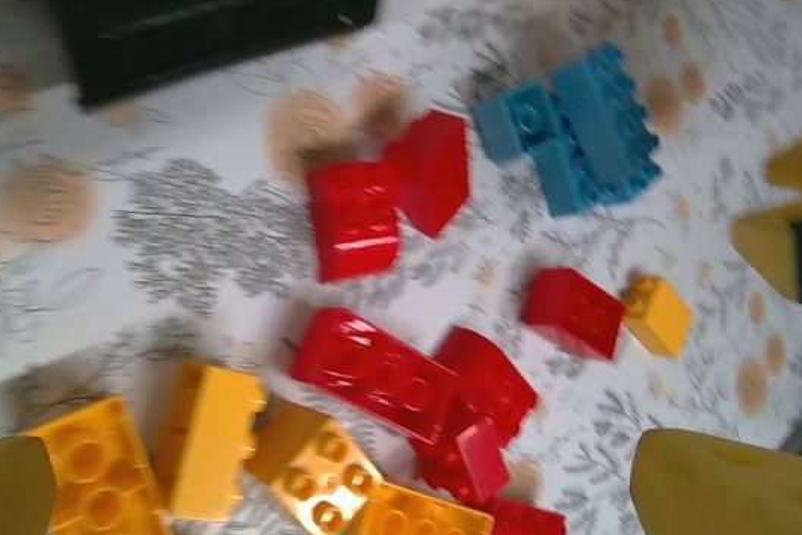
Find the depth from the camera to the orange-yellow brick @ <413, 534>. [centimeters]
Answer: 23.5cm
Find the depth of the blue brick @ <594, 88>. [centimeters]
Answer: 28.2cm
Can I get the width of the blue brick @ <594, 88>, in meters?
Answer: 0.033m
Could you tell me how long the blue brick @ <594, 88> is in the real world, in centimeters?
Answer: 6.5cm
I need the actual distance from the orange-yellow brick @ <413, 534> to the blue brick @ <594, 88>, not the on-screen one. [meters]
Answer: 0.218m
